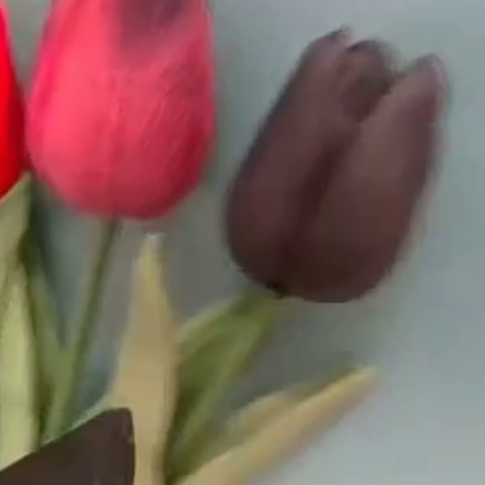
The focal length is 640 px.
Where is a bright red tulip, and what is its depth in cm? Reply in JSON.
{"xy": [123, 78], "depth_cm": 9.7}
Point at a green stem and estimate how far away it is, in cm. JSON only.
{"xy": [70, 365], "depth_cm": 14.5}
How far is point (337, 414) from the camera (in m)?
0.143
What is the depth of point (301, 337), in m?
0.139
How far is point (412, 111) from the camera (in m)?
0.095
